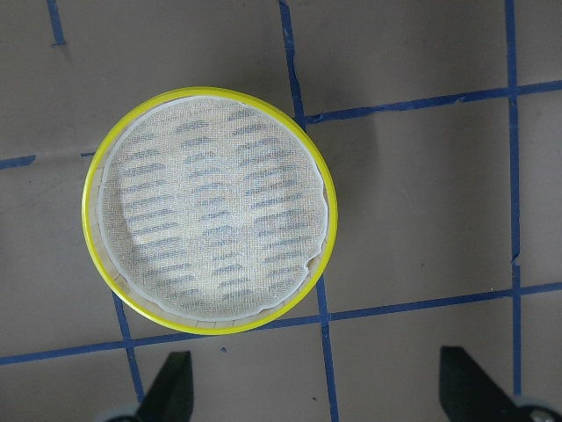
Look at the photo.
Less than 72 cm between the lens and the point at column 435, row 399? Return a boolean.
true
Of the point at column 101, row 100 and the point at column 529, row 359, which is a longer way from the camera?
the point at column 529, row 359
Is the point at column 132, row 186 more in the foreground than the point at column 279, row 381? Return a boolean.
true
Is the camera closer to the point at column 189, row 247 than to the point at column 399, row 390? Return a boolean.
true
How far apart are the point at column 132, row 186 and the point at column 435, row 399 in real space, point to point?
45.5 cm
